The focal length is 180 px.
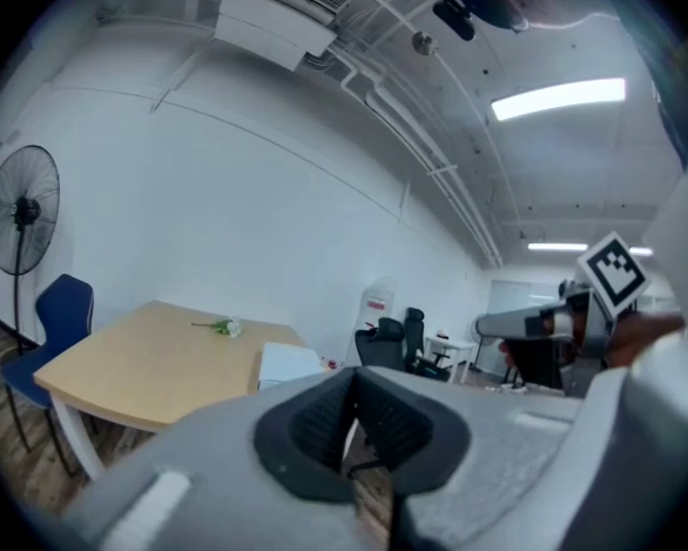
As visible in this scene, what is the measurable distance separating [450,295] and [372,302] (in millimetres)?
2143

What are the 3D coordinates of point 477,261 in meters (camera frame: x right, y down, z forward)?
(3.415, -0.382, 3.923)

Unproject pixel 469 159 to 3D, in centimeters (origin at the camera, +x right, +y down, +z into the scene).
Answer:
(206.8, -196.1, 229.3)

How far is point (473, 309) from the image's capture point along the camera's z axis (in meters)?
3.934

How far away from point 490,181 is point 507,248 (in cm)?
230.3

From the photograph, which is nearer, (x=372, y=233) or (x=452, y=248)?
(x=372, y=233)

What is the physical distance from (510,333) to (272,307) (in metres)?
1.343

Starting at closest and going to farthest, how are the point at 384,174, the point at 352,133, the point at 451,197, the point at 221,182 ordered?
the point at 221,182
the point at 352,133
the point at 384,174
the point at 451,197

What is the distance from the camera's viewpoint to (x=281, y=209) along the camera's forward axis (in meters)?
1.270

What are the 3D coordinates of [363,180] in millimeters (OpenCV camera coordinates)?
(197, -988, 1716)

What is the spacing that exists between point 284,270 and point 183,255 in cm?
70.4

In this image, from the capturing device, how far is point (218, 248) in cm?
104.2

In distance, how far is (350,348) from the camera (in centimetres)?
165.0

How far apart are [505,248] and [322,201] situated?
509.5cm

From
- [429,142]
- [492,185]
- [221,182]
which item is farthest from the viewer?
[492,185]

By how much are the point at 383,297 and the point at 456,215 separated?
8.993 ft

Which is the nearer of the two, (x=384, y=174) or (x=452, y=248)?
(x=384, y=174)

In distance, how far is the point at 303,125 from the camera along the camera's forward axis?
4.331 ft

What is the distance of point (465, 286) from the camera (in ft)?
11.257

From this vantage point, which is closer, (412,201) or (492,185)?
(412,201)

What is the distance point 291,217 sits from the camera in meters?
1.322

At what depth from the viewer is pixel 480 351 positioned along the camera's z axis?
3410 mm

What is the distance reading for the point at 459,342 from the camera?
2.471 meters
